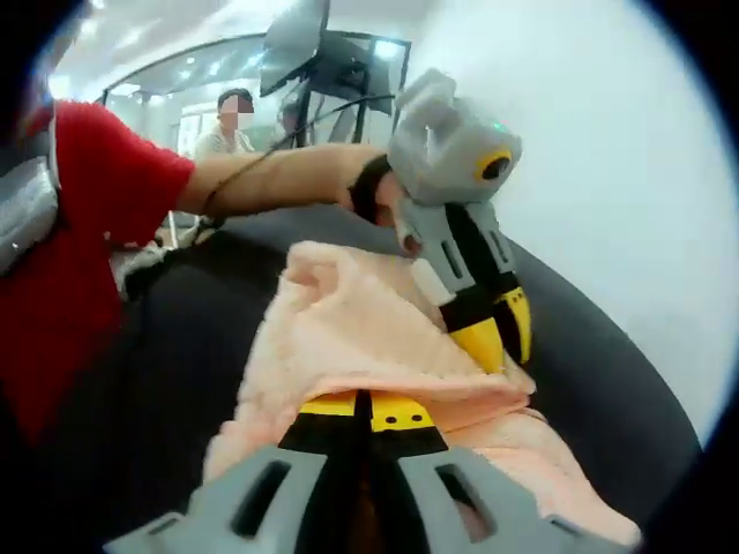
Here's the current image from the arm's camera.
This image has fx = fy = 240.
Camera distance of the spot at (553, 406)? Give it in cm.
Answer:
13.1 cm
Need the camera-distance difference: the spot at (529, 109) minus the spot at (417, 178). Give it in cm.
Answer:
32.0 cm
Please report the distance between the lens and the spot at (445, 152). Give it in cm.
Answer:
11.7 cm
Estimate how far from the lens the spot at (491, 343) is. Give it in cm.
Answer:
13.9 cm
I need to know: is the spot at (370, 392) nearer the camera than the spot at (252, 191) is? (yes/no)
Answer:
yes
